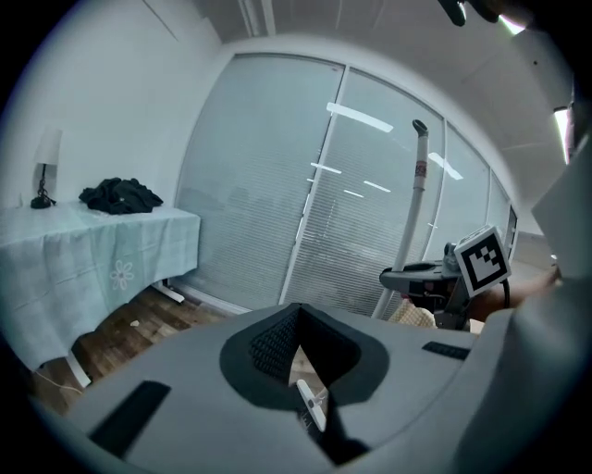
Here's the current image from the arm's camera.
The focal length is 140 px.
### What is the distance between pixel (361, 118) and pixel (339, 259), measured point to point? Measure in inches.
~43.2 inches

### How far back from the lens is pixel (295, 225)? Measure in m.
~0.975 metres

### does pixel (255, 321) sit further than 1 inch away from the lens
yep

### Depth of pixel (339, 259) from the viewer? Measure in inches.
~39.5 inches

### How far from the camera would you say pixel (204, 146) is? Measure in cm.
~87.4 centimetres

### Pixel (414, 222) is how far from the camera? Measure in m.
~0.186 metres

